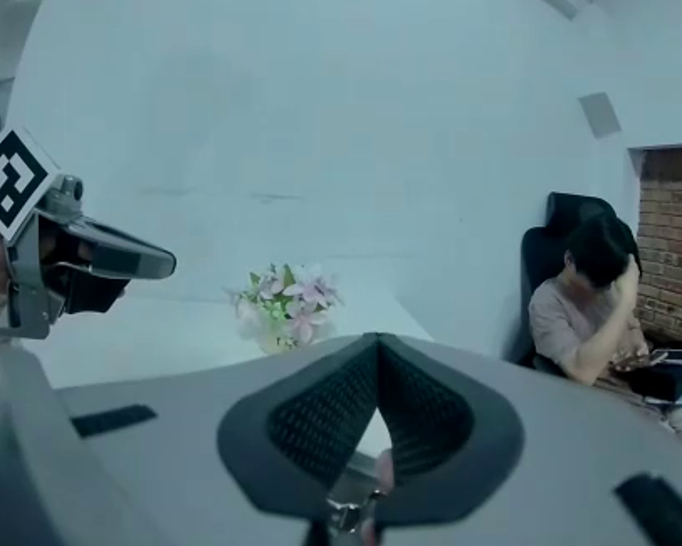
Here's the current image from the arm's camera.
From the viewpoint of this photo, the spot at 165,168 is 56.5 centimetres away.
The depth gap between the spot at 279,64 and the farther spot at 461,138 is 14.3 centimetres.
The spot at 410,298 appears at a camera distance of 79.7 centimetres.
